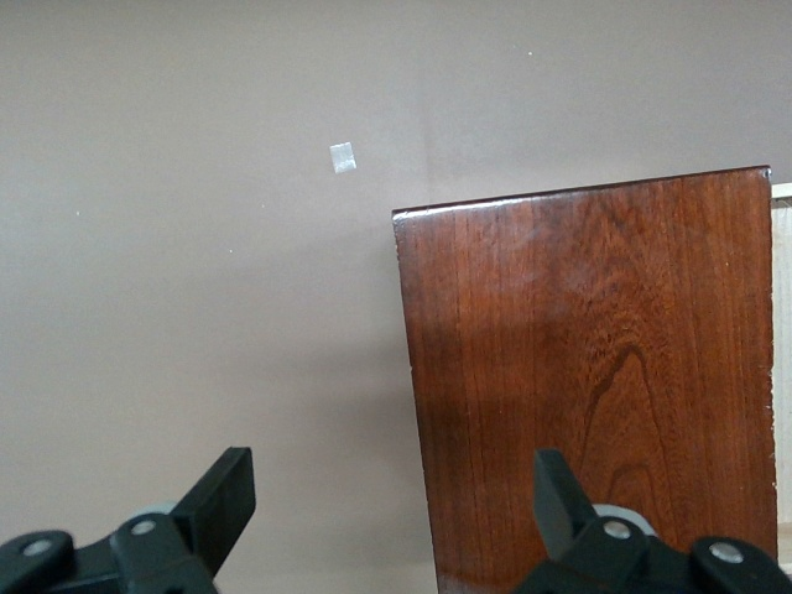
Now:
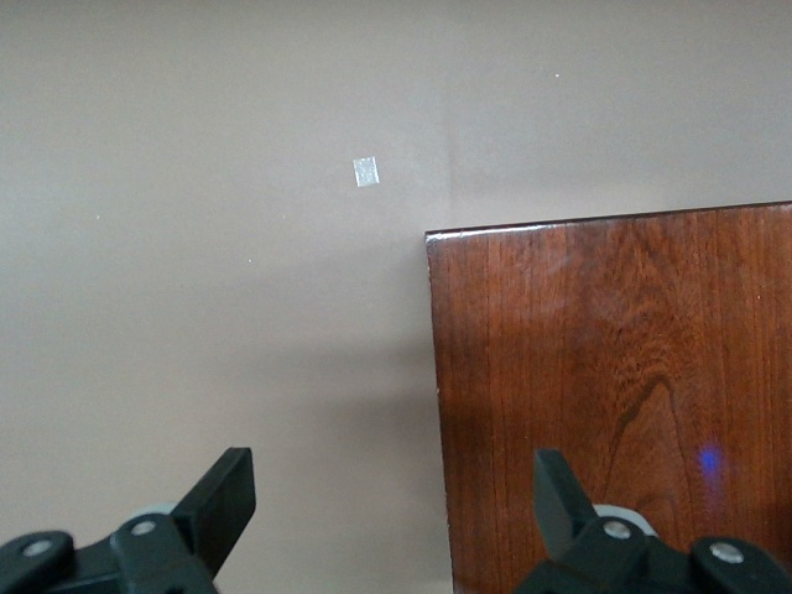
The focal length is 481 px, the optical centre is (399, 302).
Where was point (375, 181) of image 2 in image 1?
[352, 166]
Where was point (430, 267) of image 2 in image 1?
[397, 246]
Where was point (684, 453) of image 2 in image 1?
[659, 422]
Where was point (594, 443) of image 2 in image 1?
[568, 416]
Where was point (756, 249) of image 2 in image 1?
[723, 216]
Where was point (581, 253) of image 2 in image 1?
[547, 226]
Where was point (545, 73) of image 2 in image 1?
[518, 51]
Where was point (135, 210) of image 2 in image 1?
[115, 205]
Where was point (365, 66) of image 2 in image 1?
[338, 51]
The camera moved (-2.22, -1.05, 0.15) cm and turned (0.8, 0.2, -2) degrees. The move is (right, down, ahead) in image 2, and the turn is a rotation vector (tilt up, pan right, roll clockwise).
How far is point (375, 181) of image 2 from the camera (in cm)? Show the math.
Match in image 1: (352, 166)
Lens distortion: small
Corrected for the turn = (352, 166) rotated by (-0.8, -0.2, 2) degrees = (355, 172)
Shift in x = 355 - 375 = -20 px
Pixels from centre = 355 - 399 = -44 px
Depth = (focal length * move right - pixels from centre * move ahead) / shift = (481 * (-2.22) - (-44) * 0.15) / (-20) = (-1067.82 - (-6.6)) / (-20) = -1061.22 / (-20) = 53.1 cm
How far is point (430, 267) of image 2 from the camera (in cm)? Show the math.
Match in image 1: (397, 246)
Lens distortion: small
Corrected for the turn = (397, 246) rotated by (-0.8, -0.2, 2) degrees = (397, 253)
Shift in x = 397 - 430 = -33 px
Pixels from centre = 397 - 399 = -2 px
Depth = (focal length * move right - pixels from centre * move ahead) / shift = (481 * (-2.22) - (-2) * 0.15) / (-33) = (-1067.82 - (-0.3)) / (-33) = -1067.52 / (-33) = 32.3 cm
